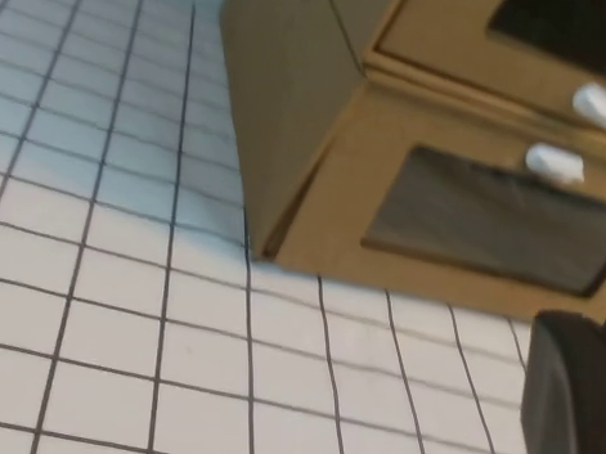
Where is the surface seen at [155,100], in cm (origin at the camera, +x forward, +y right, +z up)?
(56.1, -10.7, 9.1)

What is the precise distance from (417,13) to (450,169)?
10.0 centimetres

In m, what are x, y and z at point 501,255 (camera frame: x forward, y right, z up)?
(0.490, 0.124, -0.018)

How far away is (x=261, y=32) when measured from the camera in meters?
0.57

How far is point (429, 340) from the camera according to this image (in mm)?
483

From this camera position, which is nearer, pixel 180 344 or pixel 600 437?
pixel 600 437

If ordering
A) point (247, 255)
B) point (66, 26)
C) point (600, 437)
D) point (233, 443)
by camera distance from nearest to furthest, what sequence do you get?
point (600, 437)
point (233, 443)
point (247, 255)
point (66, 26)

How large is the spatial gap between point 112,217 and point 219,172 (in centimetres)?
10.1

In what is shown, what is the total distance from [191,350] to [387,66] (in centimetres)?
17.2

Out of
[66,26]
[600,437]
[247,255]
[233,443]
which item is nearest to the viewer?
[600,437]

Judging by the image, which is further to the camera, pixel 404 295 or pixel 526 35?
pixel 404 295

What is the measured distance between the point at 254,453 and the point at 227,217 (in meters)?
0.17

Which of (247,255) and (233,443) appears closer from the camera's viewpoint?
(233,443)

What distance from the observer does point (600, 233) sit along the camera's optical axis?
49.1 centimetres

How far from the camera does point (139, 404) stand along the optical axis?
0.36 m

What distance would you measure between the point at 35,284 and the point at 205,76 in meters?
0.29

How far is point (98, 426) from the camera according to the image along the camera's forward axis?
1.114ft

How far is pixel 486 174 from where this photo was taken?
1.446 ft

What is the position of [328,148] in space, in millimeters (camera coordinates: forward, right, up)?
(408, 14, 41)

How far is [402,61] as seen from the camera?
0.38 meters

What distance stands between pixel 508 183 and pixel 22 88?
0.31 meters

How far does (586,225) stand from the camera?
484 mm

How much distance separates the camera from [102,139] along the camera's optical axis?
19.52 inches
